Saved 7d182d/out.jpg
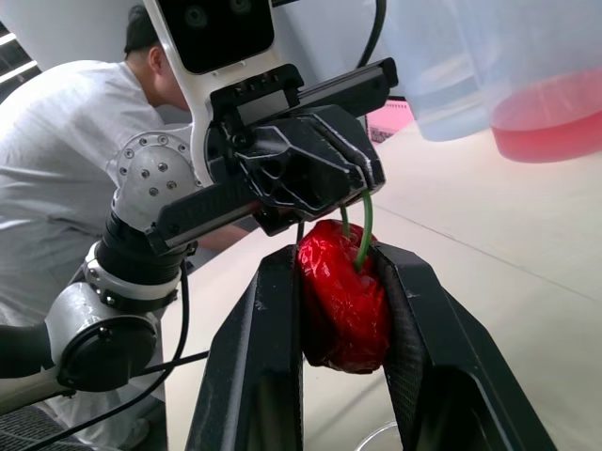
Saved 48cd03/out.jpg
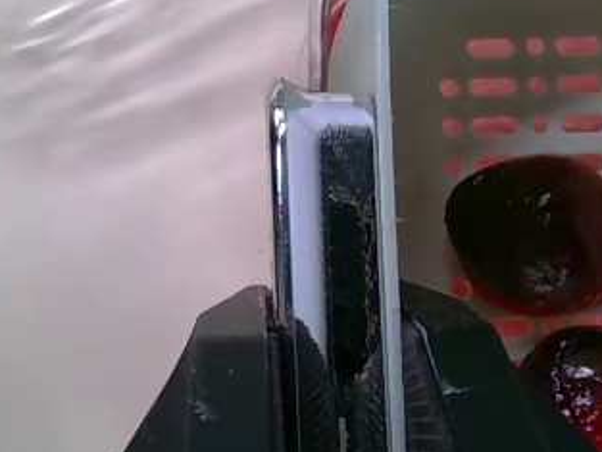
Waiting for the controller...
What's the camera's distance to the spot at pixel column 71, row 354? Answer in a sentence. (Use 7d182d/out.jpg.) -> The z-distance from the camera to the spot at pixel column 71, row 354 is 24.2 centimeters.
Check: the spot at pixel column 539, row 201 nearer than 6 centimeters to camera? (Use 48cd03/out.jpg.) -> no
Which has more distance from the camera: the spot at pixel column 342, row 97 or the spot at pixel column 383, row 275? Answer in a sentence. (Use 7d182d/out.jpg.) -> Measured from the camera, the farther of the spot at pixel column 383, row 275 and the spot at pixel column 342, row 97 is the spot at pixel column 342, row 97.
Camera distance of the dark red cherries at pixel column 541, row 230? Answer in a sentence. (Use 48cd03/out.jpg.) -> The camera sees the dark red cherries at pixel column 541, row 230 at a depth of 13.6 centimeters.
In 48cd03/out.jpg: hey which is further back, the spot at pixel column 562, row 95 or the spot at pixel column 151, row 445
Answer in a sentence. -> Measured from the camera, the farther of the spot at pixel column 562, row 95 and the spot at pixel column 151, row 445 is the spot at pixel column 562, row 95.
